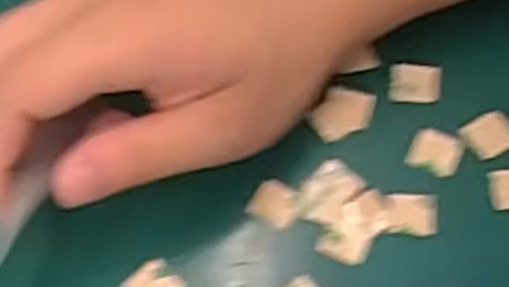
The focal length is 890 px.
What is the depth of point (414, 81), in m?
0.34
